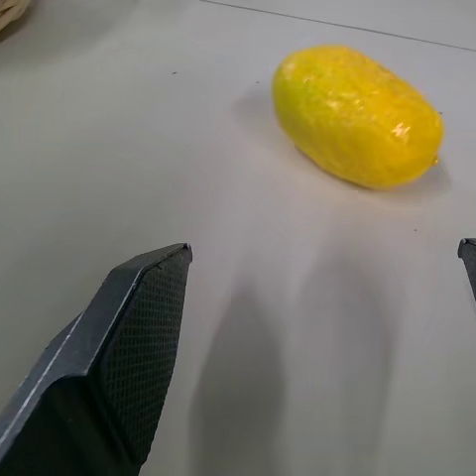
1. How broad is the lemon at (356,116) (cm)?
About 4.7cm.
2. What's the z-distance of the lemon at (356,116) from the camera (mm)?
About 147mm.
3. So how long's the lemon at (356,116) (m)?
About 0.075m.
